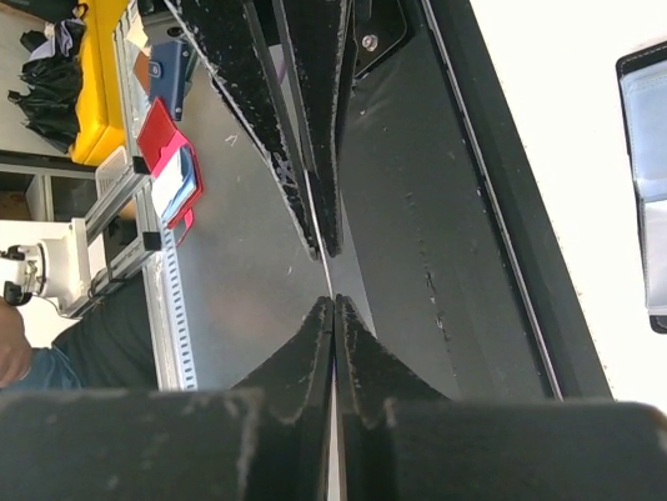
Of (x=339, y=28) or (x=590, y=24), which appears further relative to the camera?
(x=590, y=24)

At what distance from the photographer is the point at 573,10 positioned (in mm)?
298

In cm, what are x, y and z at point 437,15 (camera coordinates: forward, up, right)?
(37.4, 18.2, 8.1)

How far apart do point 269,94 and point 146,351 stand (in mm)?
791

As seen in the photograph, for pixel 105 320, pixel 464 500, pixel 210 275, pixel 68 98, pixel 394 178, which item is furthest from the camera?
pixel 68 98

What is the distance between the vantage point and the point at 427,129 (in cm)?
37.4

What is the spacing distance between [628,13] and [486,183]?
0.420 feet

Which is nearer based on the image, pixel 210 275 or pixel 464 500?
pixel 464 500

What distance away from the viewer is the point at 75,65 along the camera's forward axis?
2252 mm

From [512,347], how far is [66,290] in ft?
2.688

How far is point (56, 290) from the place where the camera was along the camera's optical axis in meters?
0.876

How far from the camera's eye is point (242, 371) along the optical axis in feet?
1.844

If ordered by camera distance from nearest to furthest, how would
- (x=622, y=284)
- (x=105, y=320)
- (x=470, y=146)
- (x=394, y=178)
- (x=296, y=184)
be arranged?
1. (x=296, y=184)
2. (x=622, y=284)
3. (x=470, y=146)
4. (x=394, y=178)
5. (x=105, y=320)

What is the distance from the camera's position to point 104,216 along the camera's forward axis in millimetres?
863

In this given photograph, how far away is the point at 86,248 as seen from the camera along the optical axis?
2.940 ft

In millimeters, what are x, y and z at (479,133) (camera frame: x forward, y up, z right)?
(348, 85, 105)

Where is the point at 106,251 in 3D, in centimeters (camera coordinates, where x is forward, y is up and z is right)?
(89.3, -0.2, -41.5)

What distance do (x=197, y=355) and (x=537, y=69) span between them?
517 millimetres

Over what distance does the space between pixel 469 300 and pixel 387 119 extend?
6.39 inches

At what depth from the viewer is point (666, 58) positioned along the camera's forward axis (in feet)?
0.847

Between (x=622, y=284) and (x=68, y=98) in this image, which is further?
(x=68, y=98)

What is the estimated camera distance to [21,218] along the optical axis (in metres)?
2.412

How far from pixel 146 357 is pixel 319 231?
0.780m
